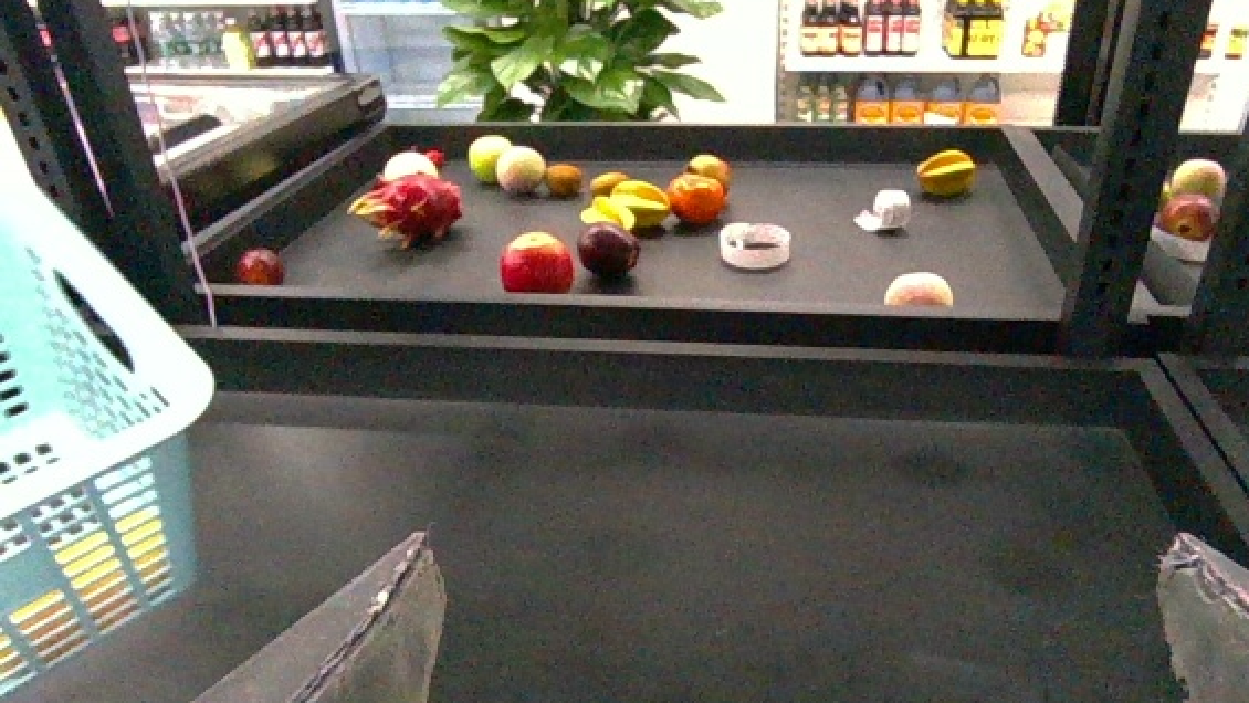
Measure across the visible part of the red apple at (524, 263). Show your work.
True span ≈ 8.8 cm
Opposite edges: (500, 263), (571, 263)
Span in the image = 571 - 500 = 71 px
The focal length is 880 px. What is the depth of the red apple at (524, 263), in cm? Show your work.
Depth = focal length · true span / span in the image = 880 · 8.8 / 71 = 109.1 cm
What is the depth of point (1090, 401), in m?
0.864
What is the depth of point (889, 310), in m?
0.939
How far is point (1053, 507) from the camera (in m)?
0.775
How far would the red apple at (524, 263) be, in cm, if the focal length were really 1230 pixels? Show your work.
Depth = focal length · true span / span in the image = 1230 · 8.8 / 71 = 152.5 cm
